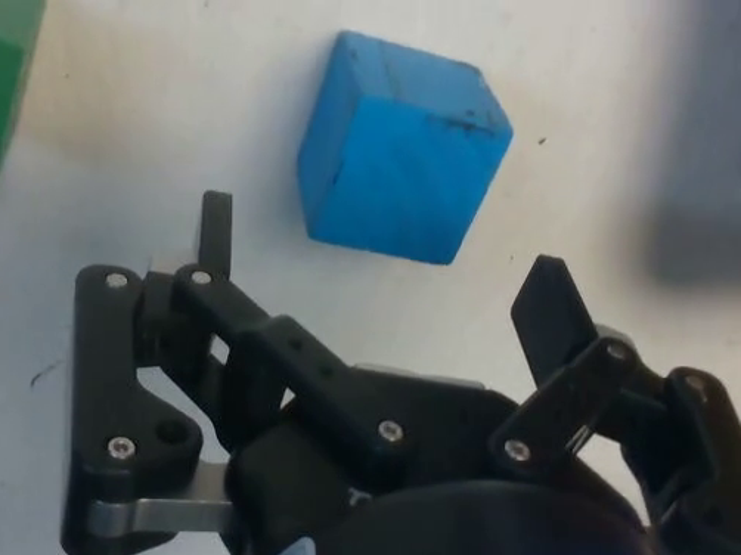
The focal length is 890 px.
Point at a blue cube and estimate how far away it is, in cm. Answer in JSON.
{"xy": [400, 146], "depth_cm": 26.5}
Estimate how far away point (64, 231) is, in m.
0.335
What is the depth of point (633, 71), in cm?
30.7
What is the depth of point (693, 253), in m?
0.356
